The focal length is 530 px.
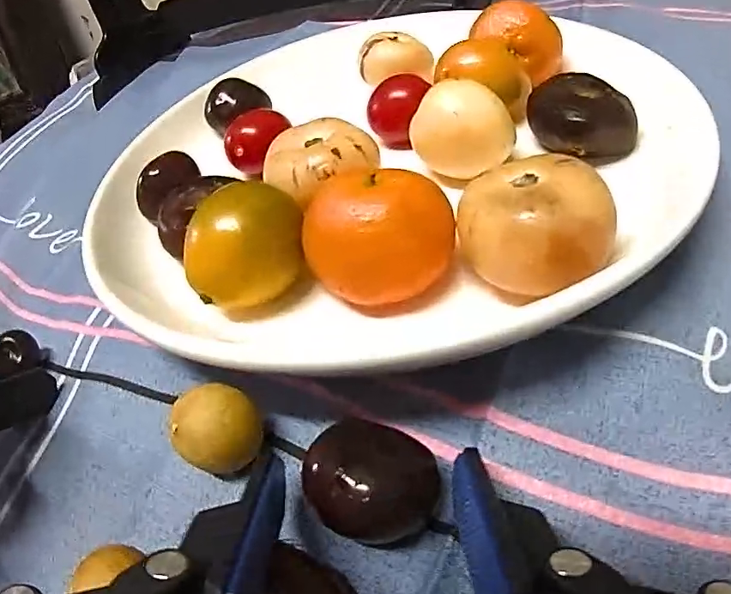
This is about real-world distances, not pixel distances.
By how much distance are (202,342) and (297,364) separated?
0.03 meters

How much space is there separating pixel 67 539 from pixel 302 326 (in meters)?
0.10

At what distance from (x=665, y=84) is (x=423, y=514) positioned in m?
0.19

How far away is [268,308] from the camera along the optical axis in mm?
168

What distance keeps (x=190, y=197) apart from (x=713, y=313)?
0.18m

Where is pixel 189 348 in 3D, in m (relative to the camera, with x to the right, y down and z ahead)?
(-0.044, 0.013, 0.126)

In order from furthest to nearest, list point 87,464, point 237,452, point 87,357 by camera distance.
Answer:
point 87,357 → point 87,464 → point 237,452

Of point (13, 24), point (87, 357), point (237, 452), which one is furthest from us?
point (13, 24)

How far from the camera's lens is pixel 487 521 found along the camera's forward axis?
0.09 meters

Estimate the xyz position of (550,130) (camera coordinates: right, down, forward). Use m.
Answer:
(0.070, -0.064, 0.185)

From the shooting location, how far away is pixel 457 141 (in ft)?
0.58

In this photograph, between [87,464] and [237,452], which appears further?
[87,464]

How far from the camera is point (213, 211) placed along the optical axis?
0.505 feet

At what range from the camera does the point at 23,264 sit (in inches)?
9.93

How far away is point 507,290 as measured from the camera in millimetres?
136

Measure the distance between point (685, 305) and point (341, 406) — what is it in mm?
107

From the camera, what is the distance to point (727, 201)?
0.16 meters

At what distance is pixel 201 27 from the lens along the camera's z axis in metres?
0.43

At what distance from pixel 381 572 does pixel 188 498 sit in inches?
2.43

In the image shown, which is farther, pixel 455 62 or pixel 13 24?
pixel 13 24

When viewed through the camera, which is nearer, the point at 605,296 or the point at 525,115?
the point at 605,296

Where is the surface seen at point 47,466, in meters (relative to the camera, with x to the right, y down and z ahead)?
(-0.114, 0.059, 0.157)

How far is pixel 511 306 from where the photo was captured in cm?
14.3
